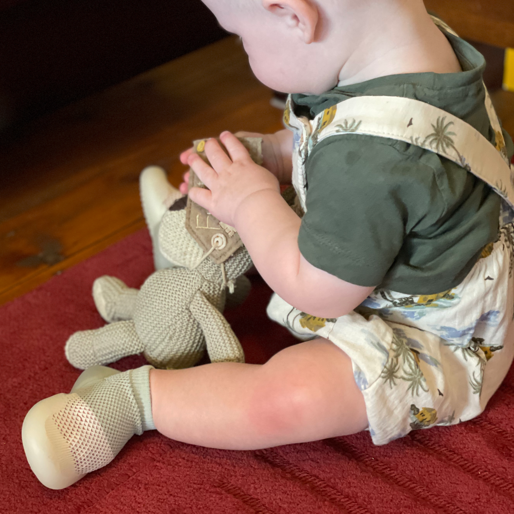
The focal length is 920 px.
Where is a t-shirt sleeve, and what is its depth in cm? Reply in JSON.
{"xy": [361, 205], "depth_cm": 67.4}
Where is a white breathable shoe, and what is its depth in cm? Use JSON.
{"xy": [49, 437], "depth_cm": 74.1}
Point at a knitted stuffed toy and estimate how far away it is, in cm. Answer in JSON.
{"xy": [172, 286], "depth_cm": 83.2}
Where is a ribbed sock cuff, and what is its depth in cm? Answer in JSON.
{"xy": [143, 395], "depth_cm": 78.4}
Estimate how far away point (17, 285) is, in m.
1.000
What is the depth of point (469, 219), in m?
0.721
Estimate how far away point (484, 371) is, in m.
0.805
